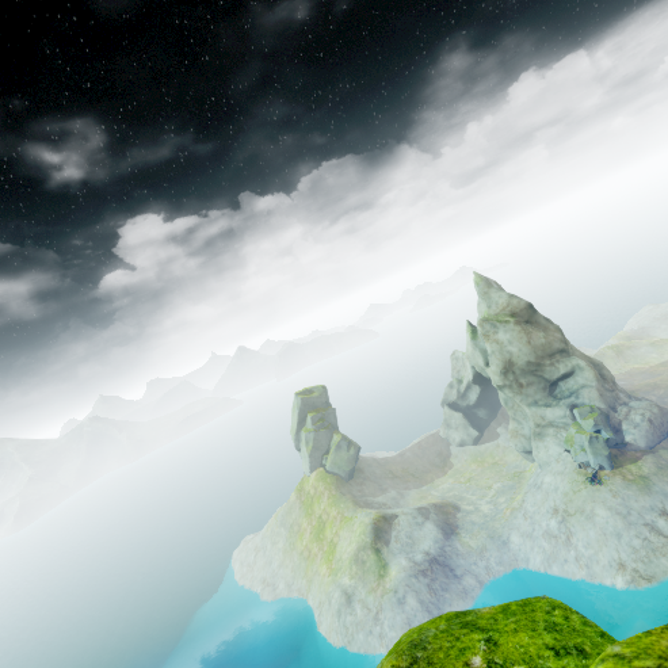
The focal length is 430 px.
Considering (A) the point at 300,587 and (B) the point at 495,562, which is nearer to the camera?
(B) the point at 495,562

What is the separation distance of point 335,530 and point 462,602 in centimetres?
2257

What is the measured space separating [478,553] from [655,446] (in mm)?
26228

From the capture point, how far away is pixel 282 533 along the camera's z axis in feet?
263

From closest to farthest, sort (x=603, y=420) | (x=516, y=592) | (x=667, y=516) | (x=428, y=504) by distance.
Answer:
(x=667, y=516), (x=516, y=592), (x=603, y=420), (x=428, y=504)

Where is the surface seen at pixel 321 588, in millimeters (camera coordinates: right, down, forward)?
(-1832, 36444, 66057)

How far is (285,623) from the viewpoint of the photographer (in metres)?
69.3

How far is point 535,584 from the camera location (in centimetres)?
5437

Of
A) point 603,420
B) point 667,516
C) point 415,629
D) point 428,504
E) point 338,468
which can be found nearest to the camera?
point 415,629

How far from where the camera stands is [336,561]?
66478mm

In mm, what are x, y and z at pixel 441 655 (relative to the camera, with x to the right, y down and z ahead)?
(549, 1643, 2403)

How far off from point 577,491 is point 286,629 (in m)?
46.3

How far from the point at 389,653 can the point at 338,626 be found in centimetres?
6532

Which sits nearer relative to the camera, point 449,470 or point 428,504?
point 428,504

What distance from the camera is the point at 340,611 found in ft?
192

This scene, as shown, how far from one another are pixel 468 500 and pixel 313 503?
1018 inches

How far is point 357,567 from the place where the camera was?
61972 mm

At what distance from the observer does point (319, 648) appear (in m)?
61.1

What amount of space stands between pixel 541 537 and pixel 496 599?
9045 millimetres

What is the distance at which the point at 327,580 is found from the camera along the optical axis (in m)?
65.5

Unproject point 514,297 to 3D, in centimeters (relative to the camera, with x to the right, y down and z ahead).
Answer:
(2825, -595, 6841)

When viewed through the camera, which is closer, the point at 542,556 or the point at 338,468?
the point at 542,556

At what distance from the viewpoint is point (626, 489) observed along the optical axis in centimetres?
5305
